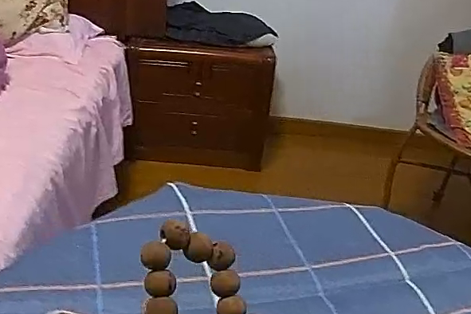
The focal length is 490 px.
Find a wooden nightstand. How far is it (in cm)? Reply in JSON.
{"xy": [201, 101], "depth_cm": 176.0}
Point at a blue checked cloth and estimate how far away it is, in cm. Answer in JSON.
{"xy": [370, 299], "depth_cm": 40.1}
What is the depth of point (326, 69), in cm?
212.1
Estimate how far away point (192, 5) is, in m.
1.943
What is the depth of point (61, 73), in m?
1.361
